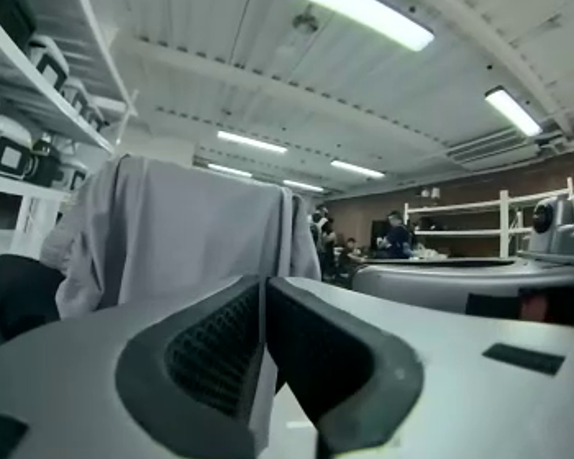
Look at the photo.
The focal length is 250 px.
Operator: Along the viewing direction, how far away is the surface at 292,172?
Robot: 4.31 metres
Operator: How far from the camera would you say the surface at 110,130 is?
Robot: 1.58 metres
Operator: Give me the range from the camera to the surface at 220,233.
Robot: 0.25 metres
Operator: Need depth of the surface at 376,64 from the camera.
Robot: 2.14 metres
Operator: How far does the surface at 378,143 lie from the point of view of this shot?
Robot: 3.85 metres
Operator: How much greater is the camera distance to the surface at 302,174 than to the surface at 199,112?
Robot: 0.68 metres
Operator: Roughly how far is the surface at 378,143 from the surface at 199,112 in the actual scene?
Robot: 3.08 metres
